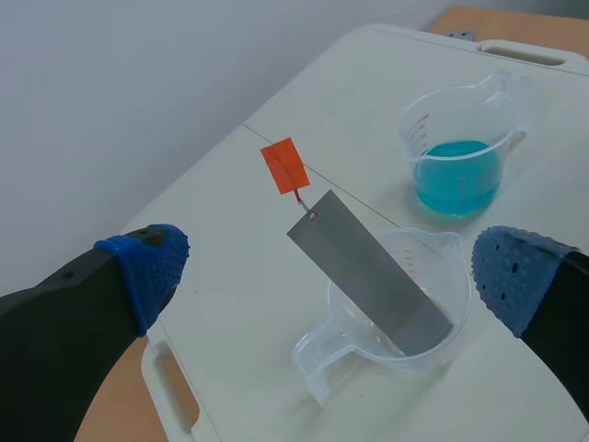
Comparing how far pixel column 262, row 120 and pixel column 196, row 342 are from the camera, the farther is pixel column 262, row 120.
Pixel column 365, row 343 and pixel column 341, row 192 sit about 200 mm from each other.
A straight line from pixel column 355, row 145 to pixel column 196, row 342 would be 289 mm long.
